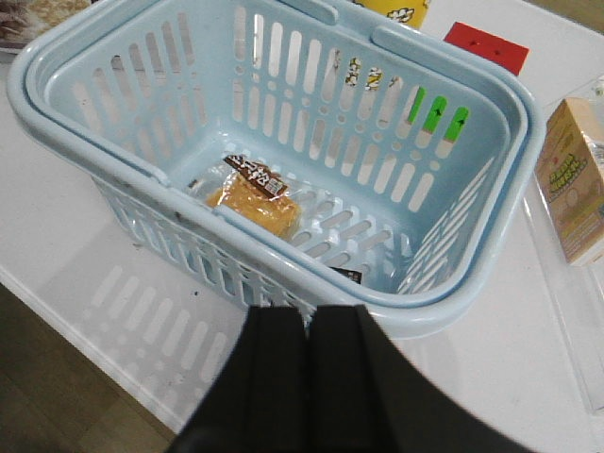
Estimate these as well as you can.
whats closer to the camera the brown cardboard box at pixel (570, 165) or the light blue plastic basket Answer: the light blue plastic basket
